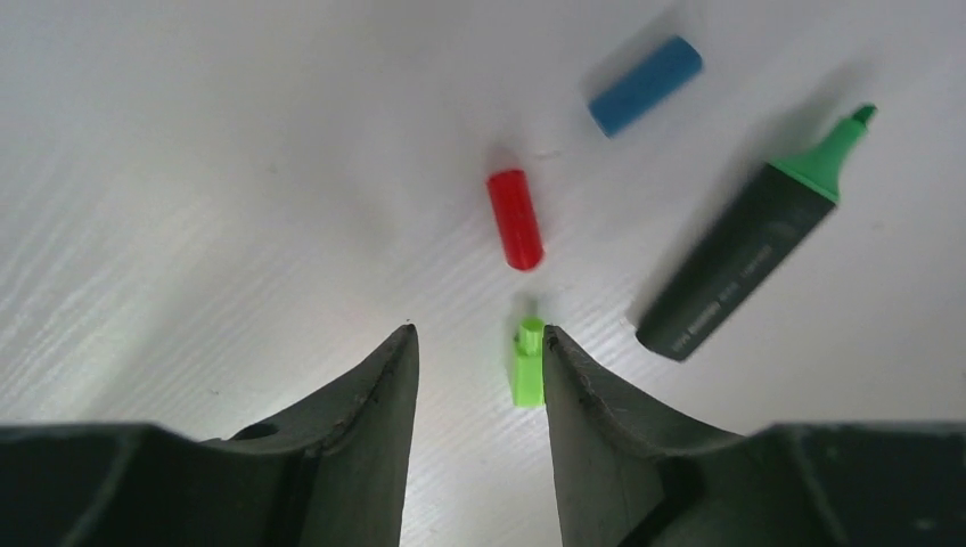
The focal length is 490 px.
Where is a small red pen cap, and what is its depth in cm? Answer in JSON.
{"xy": [508, 188], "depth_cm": 14.8}
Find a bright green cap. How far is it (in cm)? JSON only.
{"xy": [527, 359], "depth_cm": 18.3}
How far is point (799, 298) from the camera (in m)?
0.18
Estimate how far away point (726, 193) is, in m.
0.16
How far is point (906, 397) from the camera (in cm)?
21.6
